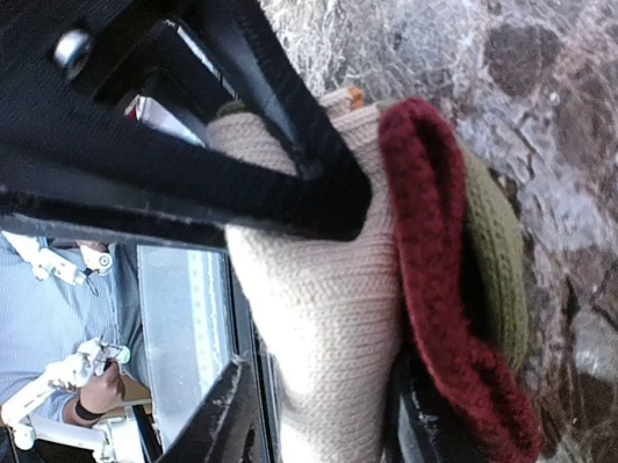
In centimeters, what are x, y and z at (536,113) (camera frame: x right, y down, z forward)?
(4.1, -2.2, 6.3)

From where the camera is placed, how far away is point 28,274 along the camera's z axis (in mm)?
853

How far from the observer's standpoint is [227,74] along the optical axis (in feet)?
0.246

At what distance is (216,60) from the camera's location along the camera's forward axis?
0.242ft

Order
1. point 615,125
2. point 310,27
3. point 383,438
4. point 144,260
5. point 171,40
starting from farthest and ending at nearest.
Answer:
point 144,260
point 310,27
point 171,40
point 383,438
point 615,125

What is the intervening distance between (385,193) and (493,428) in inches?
1.97

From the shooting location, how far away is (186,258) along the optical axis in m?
0.286

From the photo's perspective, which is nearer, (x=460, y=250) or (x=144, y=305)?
(x=460, y=250)

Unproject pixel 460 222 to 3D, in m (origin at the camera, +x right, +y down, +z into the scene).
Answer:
(0.026, -0.002, 0.065)

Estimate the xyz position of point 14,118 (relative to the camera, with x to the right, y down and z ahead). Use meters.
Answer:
(-0.036, -0.014, 0.038)

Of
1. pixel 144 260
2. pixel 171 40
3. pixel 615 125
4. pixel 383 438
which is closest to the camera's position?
pixel 615 125

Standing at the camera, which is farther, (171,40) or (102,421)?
(102,421)

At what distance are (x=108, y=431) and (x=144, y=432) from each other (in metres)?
0.169

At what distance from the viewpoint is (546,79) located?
0.060 m

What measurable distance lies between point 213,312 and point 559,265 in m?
0.195

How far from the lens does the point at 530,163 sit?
0.212 ft

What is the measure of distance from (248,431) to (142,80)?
0.087 meters

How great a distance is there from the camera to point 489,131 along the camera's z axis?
0.072 metres

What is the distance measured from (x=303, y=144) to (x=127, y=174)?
35 mm

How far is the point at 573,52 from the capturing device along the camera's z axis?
5.4 centimetres

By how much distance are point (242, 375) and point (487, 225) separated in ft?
0.170

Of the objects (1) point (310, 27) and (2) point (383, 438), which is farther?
(1) point (310, 27)

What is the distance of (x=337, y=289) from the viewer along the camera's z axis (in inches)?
2.80
